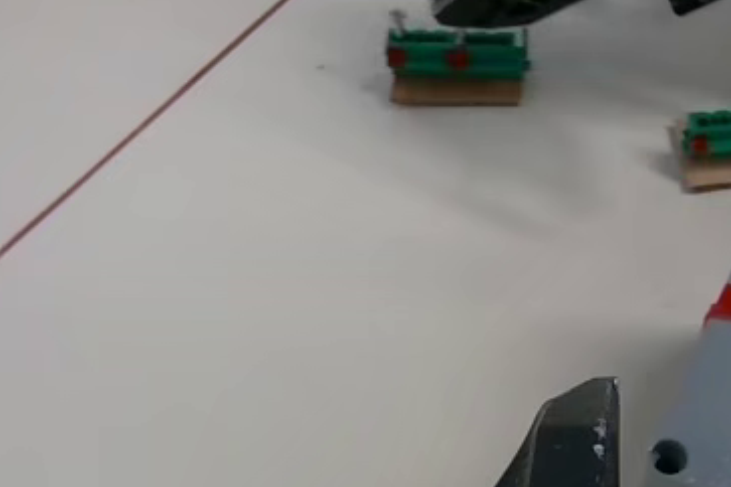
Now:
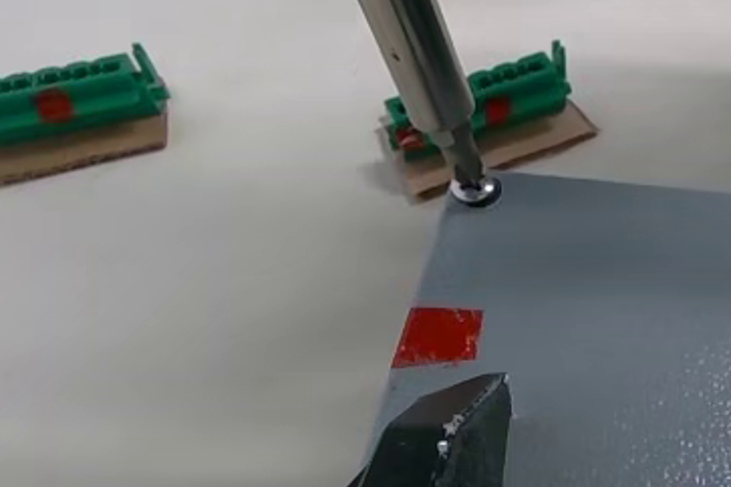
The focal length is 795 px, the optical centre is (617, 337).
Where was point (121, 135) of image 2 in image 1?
[491, 91]
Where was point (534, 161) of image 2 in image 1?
out of view
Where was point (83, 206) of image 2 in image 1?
[455, 134]
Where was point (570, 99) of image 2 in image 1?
out of view
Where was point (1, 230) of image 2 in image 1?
[399, 138]
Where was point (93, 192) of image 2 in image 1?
[463, 125]
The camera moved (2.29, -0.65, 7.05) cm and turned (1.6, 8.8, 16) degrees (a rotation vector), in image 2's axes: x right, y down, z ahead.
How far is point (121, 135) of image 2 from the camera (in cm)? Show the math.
In image 1: (491, 91)
Lens distortion: too large to triangulate
Estimated depth: about 21.5 cm
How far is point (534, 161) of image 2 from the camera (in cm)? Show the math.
In image 1: out of view, so can't triangulate
Estimated depth: about 22.0 cm
